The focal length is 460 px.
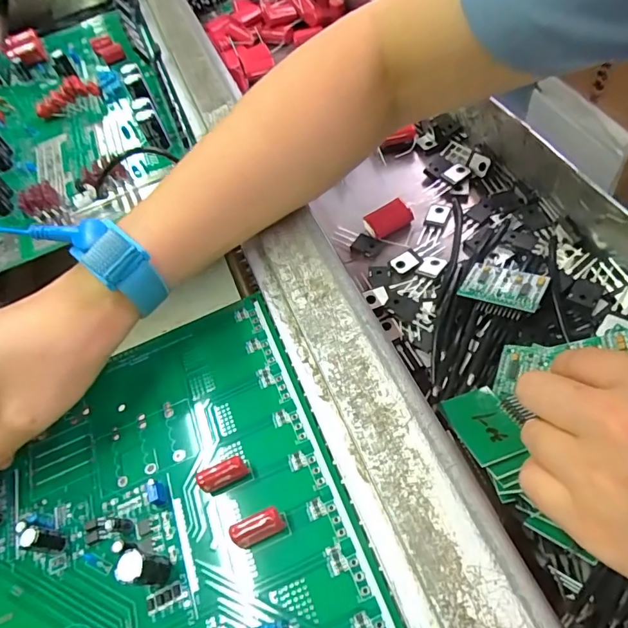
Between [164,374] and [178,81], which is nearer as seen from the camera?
[164,374]

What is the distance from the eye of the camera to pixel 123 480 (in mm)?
230

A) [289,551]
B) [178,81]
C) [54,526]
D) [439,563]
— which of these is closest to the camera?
[439,563]

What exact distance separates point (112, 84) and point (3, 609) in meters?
0.41

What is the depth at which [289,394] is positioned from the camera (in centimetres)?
24.0

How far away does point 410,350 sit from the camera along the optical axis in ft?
0.94

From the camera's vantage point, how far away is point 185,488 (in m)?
0.22

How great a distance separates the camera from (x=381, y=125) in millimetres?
272

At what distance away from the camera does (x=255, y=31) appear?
1.675 ft

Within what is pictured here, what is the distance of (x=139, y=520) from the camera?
21.7 cm

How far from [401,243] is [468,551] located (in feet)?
0.71

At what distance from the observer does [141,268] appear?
21.8 centimetres

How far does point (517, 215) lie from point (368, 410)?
0.19 metres

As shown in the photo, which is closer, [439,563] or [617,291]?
[439,563]

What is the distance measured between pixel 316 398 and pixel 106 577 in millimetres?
124

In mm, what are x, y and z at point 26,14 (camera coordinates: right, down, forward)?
(-506, -527, 805)

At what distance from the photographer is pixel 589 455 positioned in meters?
0.16

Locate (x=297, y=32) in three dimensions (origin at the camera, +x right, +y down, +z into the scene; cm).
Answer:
(-1.8, -30.8, 50.1)

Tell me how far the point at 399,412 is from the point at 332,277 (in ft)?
0.28

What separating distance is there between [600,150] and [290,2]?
30.20 inches

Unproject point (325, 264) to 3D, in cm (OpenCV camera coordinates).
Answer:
(0.7, -2.9, 26.4)

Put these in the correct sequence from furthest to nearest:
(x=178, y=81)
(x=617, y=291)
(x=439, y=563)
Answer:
(x=178, y=81) > (x=617, y=291) > (x=439, y=563)

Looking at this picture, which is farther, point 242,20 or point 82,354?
point 242,20
